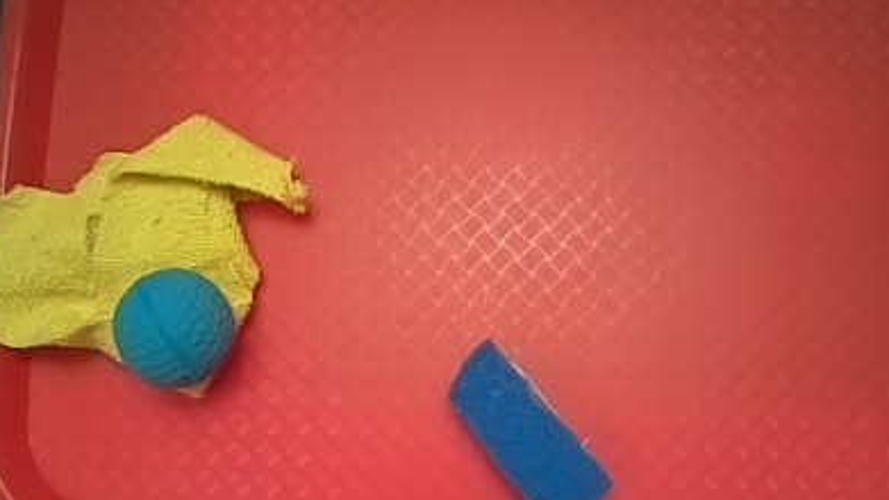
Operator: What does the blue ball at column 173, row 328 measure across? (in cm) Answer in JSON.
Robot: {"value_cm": 3.7}
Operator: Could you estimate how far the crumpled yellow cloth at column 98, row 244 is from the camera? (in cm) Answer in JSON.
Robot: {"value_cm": 27.1}
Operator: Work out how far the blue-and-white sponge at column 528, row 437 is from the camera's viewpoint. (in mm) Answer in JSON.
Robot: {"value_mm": 263}
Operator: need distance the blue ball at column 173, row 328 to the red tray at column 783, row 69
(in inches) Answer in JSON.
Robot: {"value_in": 9.8}
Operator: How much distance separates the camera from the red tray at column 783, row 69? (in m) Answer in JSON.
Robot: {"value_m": 0.291}
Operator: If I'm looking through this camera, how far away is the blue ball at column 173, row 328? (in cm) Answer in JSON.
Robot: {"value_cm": 24.0}
